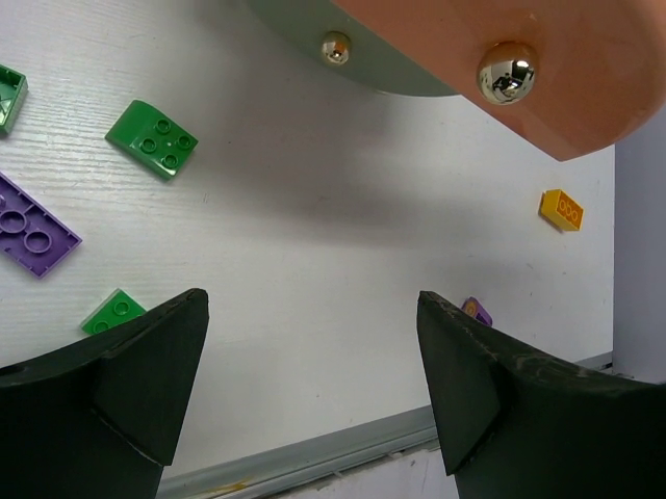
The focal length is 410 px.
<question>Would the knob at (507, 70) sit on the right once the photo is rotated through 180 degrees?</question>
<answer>No</answer>
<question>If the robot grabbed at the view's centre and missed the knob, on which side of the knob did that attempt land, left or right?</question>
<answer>Left</answer>
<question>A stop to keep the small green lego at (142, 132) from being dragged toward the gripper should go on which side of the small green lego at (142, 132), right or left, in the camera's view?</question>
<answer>Right</answer>
